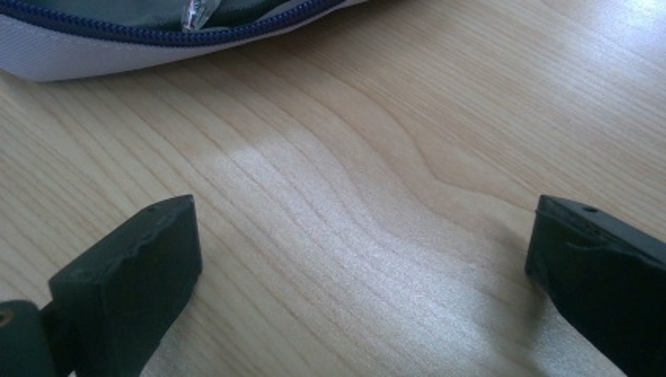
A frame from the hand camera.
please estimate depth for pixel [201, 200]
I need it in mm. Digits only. 105
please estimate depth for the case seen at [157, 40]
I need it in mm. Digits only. 99
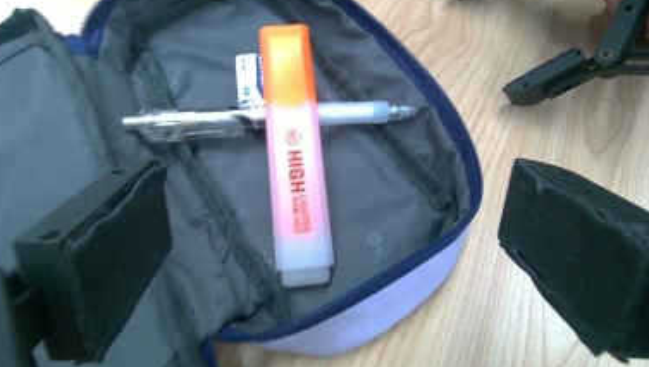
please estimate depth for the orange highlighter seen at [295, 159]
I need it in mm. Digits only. 166
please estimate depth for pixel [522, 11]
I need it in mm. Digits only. 266
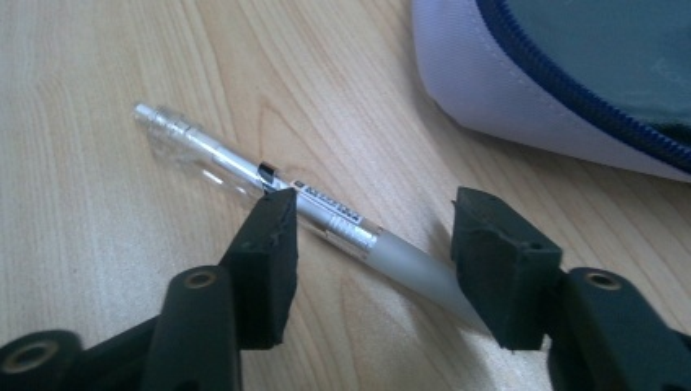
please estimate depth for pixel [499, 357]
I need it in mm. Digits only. 98
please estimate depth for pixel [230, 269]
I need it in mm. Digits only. 66
